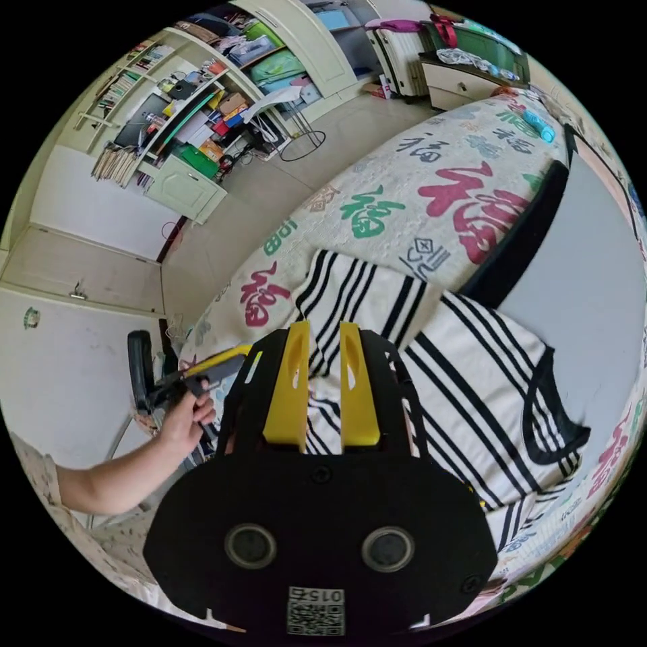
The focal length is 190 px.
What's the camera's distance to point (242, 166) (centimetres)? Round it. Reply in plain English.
The camera is separated from point (242, 166) by 182cm.

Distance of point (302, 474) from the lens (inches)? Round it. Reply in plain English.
In this image, the depth of point (302, 474) is roughly 2in.

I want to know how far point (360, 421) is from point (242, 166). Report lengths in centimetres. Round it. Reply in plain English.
Measured point to point, point (360, 421) and point (242, 166) are 300cm apart.

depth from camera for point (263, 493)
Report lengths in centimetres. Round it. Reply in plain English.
From the viewpoint of this photo, point (263, 493) is 4cm away.

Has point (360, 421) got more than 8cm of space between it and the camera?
No

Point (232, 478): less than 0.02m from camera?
No

